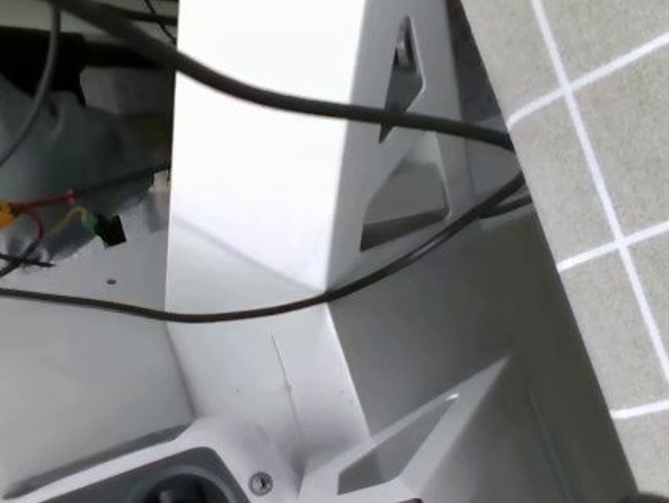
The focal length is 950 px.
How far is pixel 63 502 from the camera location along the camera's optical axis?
48.2cm

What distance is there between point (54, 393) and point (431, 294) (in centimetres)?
24.5

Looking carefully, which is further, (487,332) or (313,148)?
(487,332)

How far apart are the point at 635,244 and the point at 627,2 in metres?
0.07

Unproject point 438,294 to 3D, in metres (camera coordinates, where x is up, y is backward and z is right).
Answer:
(-0.025, -0.556, 0.061)

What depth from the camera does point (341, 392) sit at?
504mm

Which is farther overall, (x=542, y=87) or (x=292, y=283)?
(x=292, y=283)

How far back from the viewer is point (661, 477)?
28.7 cm

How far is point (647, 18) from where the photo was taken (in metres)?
0.28

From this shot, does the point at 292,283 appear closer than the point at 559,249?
No

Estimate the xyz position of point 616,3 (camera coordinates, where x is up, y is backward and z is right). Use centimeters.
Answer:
(7.1, -28.6, 8.2)

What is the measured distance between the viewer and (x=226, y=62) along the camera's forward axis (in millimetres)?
425

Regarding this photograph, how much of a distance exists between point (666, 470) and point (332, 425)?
248 millimetres

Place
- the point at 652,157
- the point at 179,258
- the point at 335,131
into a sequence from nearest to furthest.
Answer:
the point at 652,157 → the point at 335,131 → the point at 179,258

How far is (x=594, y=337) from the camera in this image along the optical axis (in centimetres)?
29.9

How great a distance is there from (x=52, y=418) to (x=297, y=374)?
17.3 centimetres

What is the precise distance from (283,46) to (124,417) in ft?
1.00

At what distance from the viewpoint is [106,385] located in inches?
24.06

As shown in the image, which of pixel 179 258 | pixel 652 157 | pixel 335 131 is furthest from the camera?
pixel 179 258

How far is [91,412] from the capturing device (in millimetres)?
604

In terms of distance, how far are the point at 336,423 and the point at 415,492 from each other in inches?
7.55

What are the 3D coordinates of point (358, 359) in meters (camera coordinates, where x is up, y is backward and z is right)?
(-0.057, -0.505, 0.013)

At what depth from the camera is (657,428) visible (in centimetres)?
28.8
